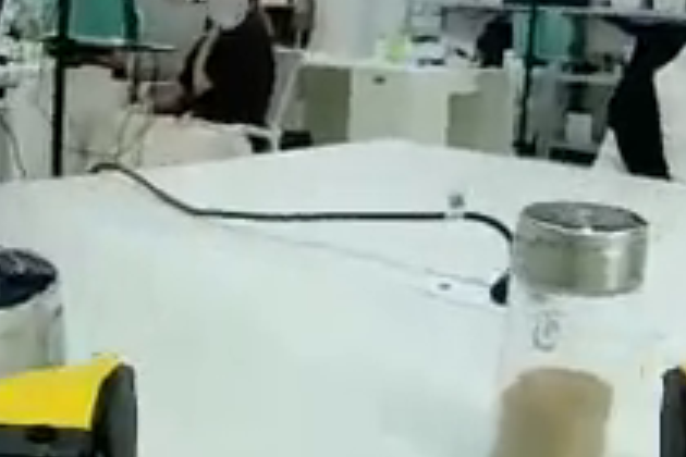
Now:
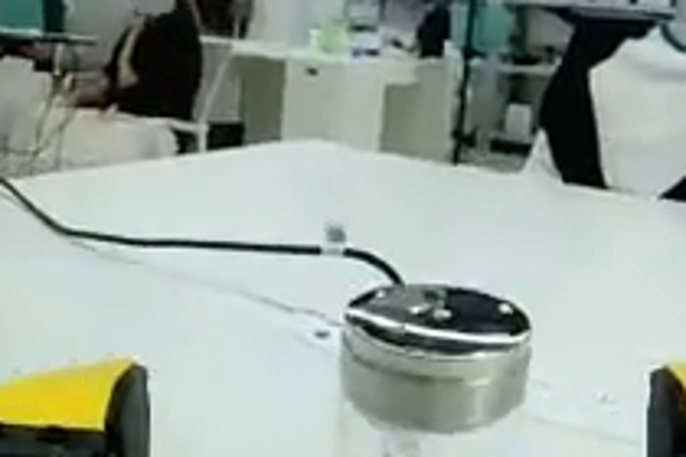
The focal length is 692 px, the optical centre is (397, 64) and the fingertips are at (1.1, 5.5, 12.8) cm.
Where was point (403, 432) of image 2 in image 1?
[546, 317]
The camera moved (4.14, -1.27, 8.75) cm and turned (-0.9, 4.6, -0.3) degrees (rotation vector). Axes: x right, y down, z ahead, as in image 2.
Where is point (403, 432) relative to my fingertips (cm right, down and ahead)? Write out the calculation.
Match in image 1: (546, 317)
Lens distortion: too large to triangulate
Estimated depth: about 16.5 cm
Right of the camera: about 0.2 cm
Down from the camera: about 9.8 cm
Offset = (right, down, depth) - fingertips = (0.2, 9.8, 16.5) - (1.1, 5.5, 12.8) = (-0.9, 4.3, 3.7) cm
Is that point where the fingertips would close? no
